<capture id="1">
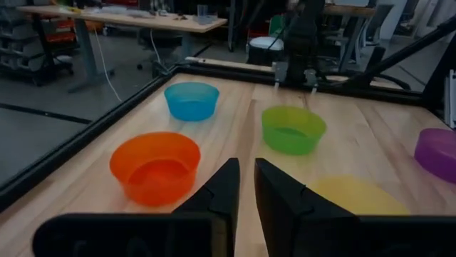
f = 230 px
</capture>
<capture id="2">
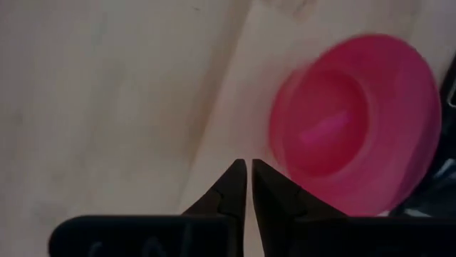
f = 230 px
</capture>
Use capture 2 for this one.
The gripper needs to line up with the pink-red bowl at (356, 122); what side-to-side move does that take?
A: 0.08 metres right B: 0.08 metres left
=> A
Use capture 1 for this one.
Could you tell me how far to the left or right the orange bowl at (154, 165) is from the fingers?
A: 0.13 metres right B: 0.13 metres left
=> B
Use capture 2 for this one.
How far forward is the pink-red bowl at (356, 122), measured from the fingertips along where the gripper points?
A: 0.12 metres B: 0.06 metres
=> B
